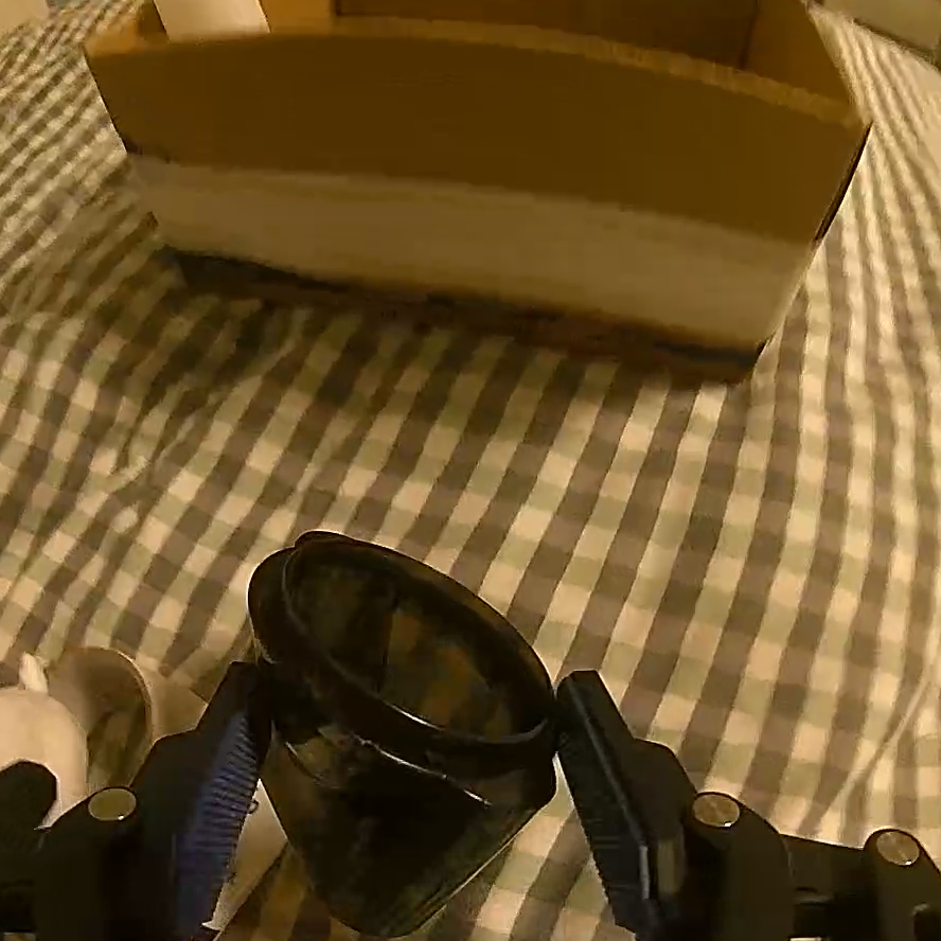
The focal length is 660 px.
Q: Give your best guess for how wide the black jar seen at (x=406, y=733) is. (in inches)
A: about 1.8 inches
